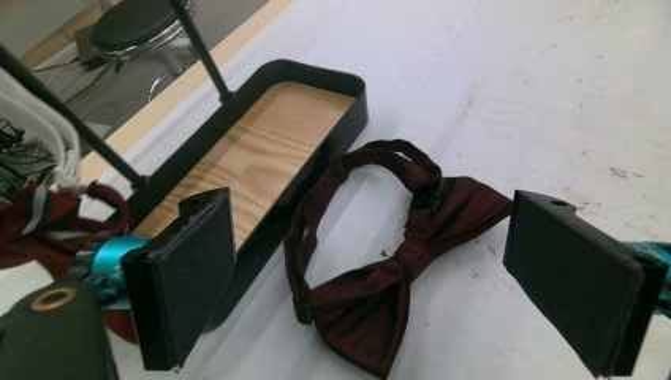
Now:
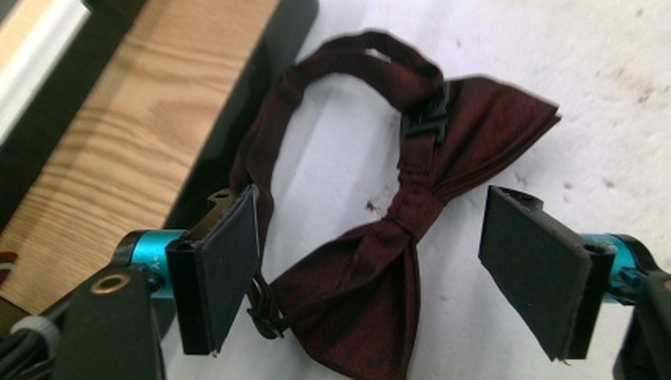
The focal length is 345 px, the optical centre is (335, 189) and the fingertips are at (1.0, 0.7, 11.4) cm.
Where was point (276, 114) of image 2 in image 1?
[328, 184]
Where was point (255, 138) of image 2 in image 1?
[312, 197]
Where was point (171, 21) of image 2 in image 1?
[268, 116]
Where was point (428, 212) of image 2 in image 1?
[420, 257]
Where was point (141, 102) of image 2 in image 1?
[239, 163]
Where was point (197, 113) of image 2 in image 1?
[275, 175]
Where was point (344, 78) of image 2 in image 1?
[378, 167]
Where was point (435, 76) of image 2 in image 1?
[436, 173]
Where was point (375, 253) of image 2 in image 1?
[381, 278]
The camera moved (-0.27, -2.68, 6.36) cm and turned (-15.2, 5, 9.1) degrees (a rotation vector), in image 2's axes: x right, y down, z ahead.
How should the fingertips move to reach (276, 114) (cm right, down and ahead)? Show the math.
Same point in image 1: (328, 184)
Lens distortion: small
Without the rotation = (328, 184) rotated by (15.2, -5, -9.1) degrees = (289, 94)
Parallax in y = 94 - 114 = -20 px
Pixels from centre = 94 - 189 = -95 px
Depth = (focal length × move down - pixels from centre × move ahead) / parallax = (345 × (-2.68) - (-95) × 6.36) / (-20) = (-924.6 - (-604.2)) / (-20) = -320.4 / (-20) = 16.0 cm
Right of the camera = (x - centre x) × depth / focal length = (276 - 335) × 16.0 / 345 = -2.7 cm
Down from the camera = (y - centre y) × depth / focal length = (114 - 189) × 16.0 / 345 = -3.5 cm
From the fingertips = (right, down, depth) - fingertips = (-2.7, -3.5, 16.0) - (1.0, 0.7, 11.4) = (-3.7, -4.2, 4.6) cm
Between the fingers? no
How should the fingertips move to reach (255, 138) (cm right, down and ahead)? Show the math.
Same point in image 1: (312, 197)
Lens distortion: small
Without the rotation = (312, 197) rotated by (15.2, -5, -9.1) degrees = (275, 110)
Parallax in y = 110 - 138 = -28 px
Pixels from centre = 110 - 189 = -79 px
Depth = (focal length × move down - pixels from centre × move ahead) / parallax = (345 × (-2.68) - (-79) × 6.36) / (-28) = (-924.6 - (-502.44)) / (-28) = -422.16 / (-28) = 15.1 cm
Right of the camera = (x - centre x) × depth / focal length = (255 - 335) × 15.1 / 345 = -3.5 cm
Down from the camera = (y - centre y) × depth / focal length = (138 - 189) × 15.1 / 345 = -2.2 cm
From the fingertips = (right, down, depth) - fingertips = (-3.5, -2.2, 15.1) - (1.0, 0.7, 11.4) = (-4.5, -2.9, 3.7) cm
Between the fingers? no
